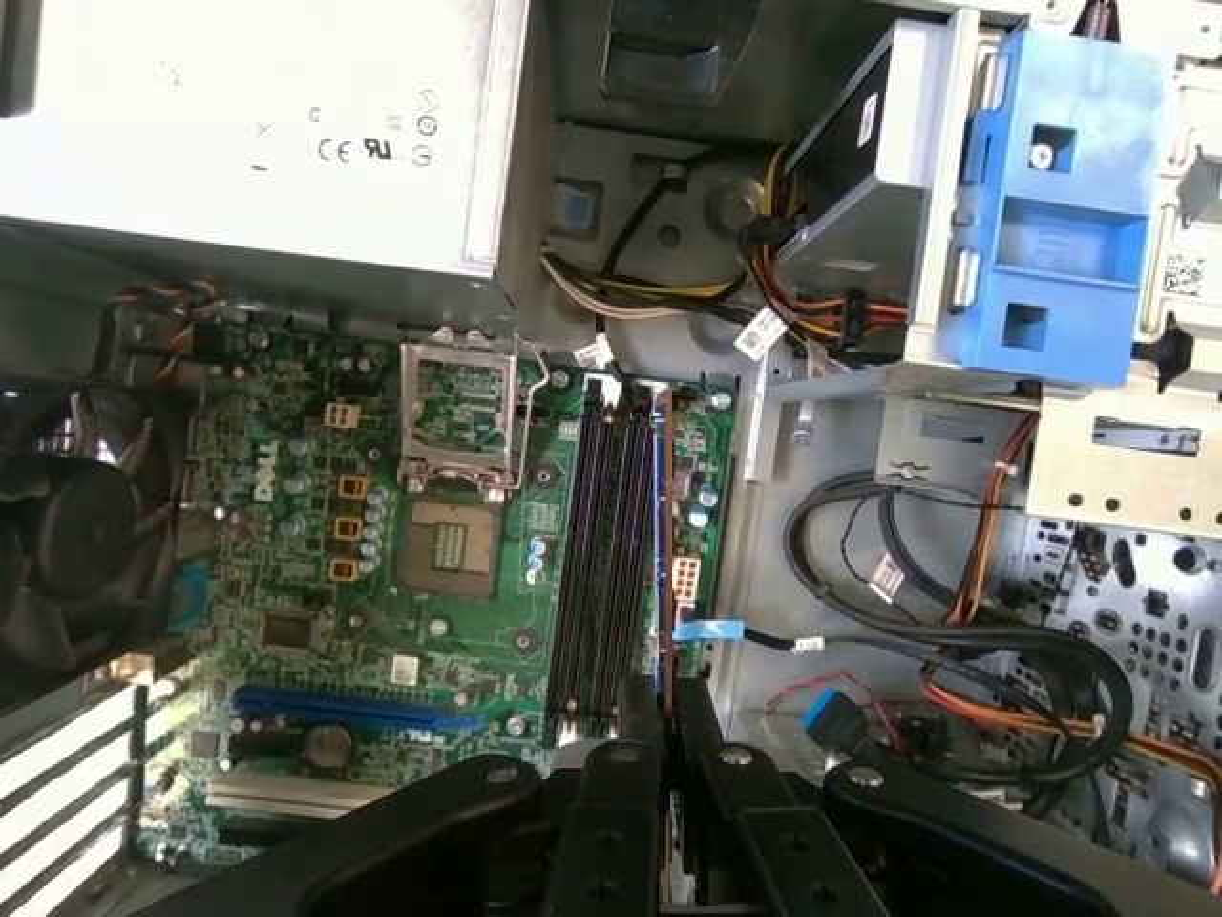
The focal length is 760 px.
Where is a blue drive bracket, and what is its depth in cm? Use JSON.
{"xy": [1054, 220], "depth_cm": 18.6}
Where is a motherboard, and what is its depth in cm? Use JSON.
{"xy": [392, 497], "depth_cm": 33.2}
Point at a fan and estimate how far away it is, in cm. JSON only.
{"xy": [86, 533], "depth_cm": 23.1}
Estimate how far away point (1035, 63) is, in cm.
17.9
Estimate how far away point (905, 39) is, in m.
0.187
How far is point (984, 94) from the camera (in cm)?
18.5
